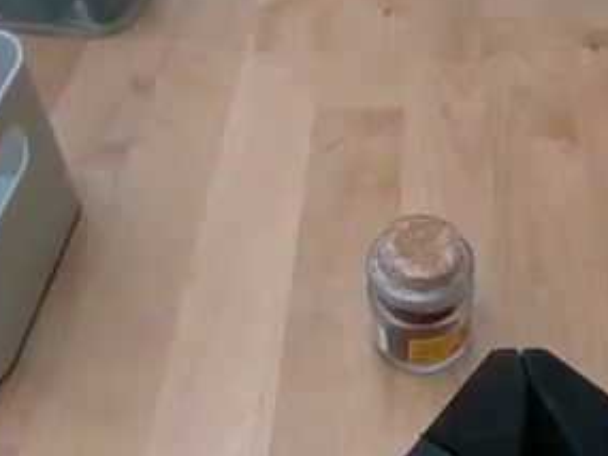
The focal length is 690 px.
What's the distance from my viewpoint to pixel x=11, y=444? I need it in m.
0.281 m.
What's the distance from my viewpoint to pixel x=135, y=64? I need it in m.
0.430 m.
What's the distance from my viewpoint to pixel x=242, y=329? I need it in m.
0.300 m.
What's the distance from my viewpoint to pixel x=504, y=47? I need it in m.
0.406 m.
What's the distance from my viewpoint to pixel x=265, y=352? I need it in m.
0.291 m.
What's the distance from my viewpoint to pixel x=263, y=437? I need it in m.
0.266 m.
